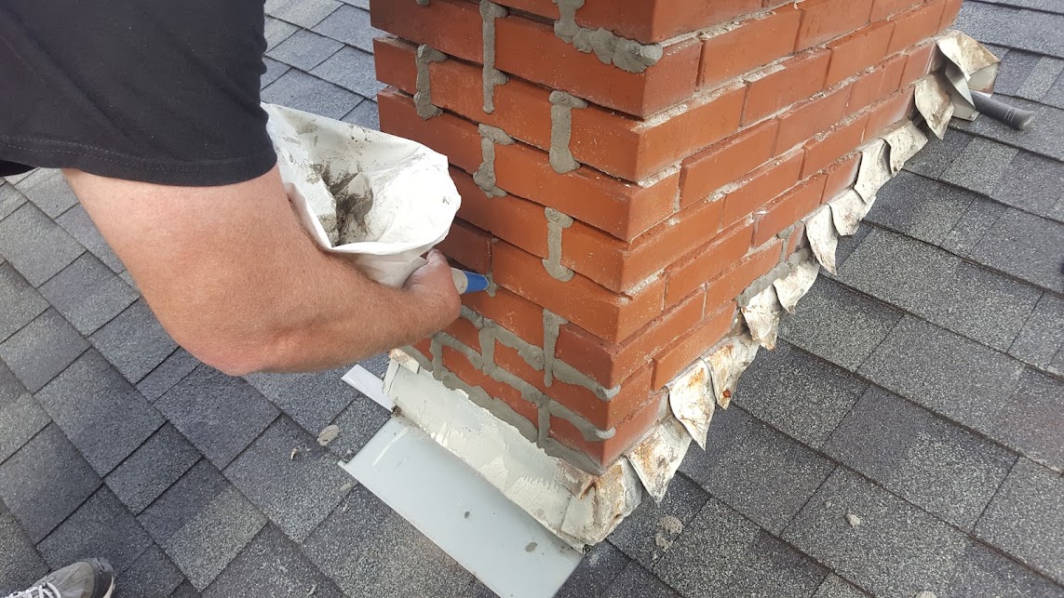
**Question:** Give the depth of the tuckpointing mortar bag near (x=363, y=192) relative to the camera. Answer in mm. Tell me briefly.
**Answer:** Looks like 839 mm.

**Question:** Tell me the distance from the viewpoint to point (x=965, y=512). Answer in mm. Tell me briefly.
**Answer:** About 938 mm from the camera.

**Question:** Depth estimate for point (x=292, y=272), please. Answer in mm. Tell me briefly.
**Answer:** Looks like 693 mm.

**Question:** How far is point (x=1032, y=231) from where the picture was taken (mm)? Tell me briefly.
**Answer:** That's 1167 mm.

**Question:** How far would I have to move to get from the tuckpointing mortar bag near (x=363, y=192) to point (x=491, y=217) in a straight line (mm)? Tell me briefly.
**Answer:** Best guess: 163 mm.

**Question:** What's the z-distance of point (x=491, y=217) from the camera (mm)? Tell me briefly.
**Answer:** Close to 924 mm.

